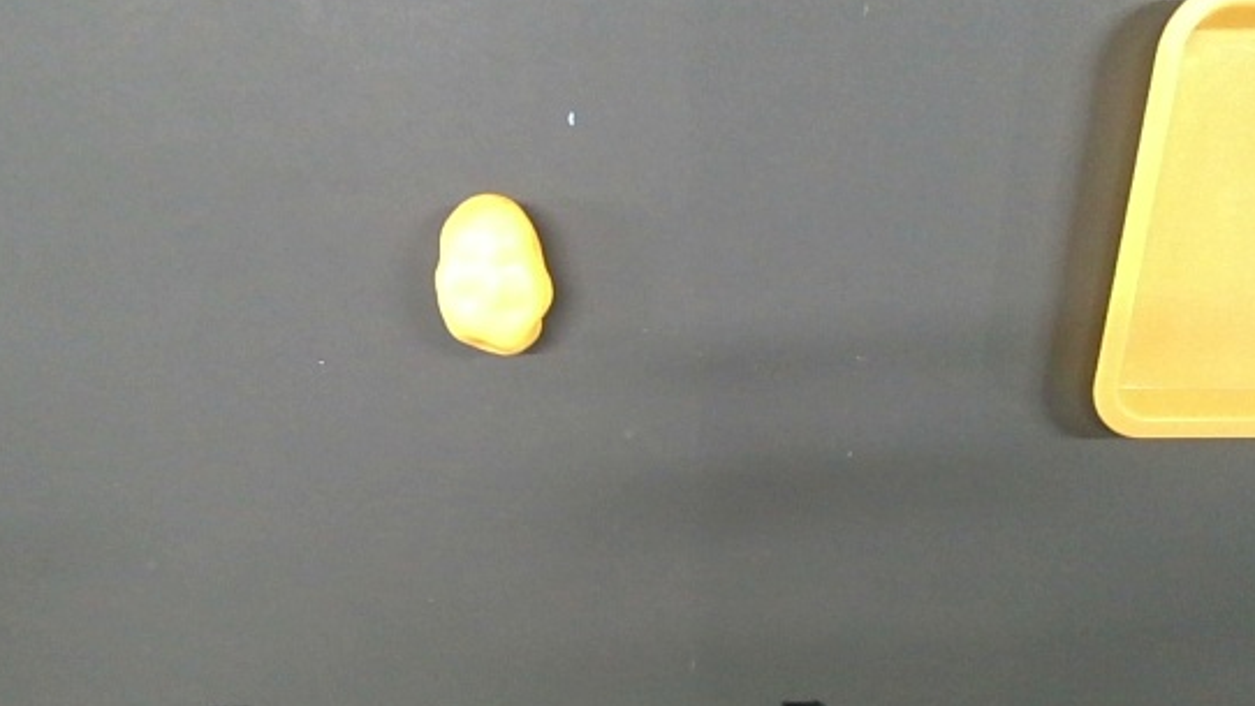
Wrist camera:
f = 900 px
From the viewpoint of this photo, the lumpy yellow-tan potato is 51.0 centimetres away.
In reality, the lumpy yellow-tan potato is 6.5 centimetres wide.
